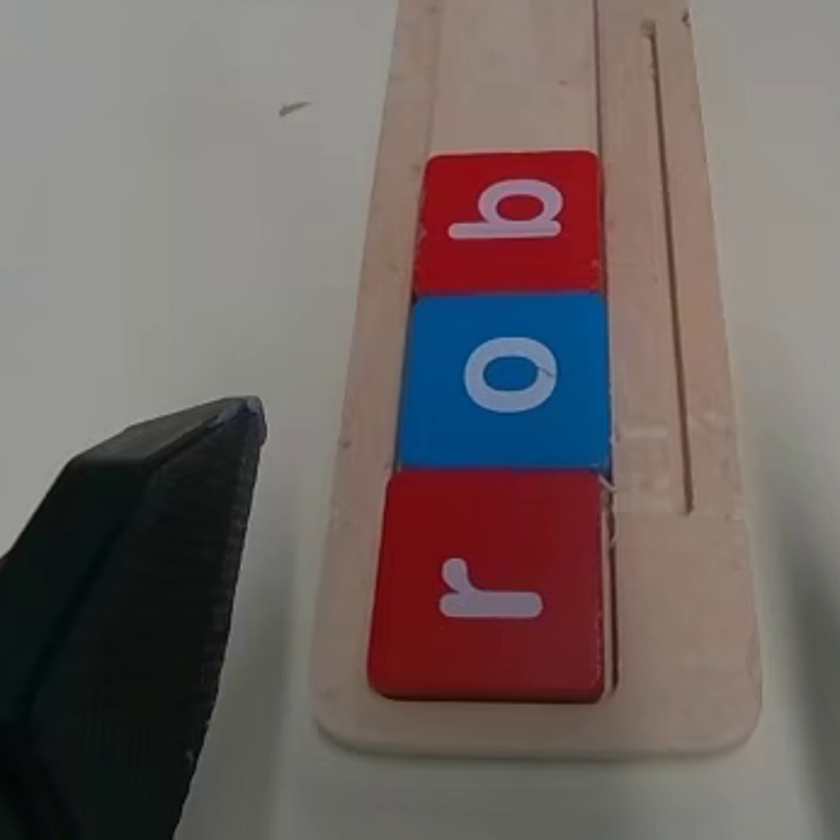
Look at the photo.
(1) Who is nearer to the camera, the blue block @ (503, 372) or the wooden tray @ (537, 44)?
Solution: blue block
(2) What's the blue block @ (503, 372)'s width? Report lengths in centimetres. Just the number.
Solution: 3.1
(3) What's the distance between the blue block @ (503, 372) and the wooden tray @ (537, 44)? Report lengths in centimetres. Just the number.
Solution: 8.4
